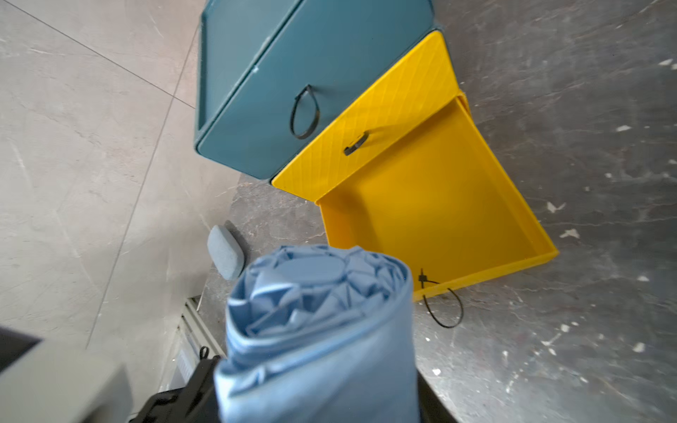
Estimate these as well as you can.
Query: Range to the spot at pixel x=444, y=164? (Unit: cm)
Result: 28.1
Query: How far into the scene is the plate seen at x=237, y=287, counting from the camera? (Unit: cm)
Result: No plate visible
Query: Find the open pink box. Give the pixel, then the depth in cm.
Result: Open pink box not found
Query: Locate the pulled-out yellow drawer with one point.
Result: x=487, y=272
